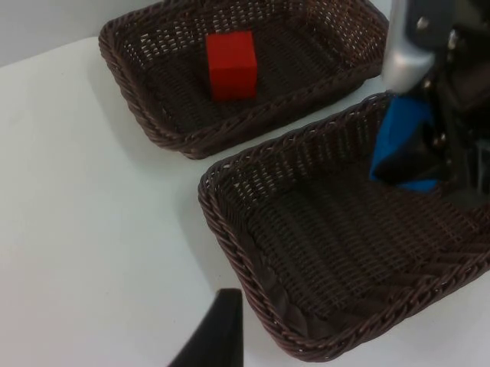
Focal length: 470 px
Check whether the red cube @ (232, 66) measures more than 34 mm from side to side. Yes
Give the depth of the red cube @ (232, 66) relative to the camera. The depth is 48.2 cm.
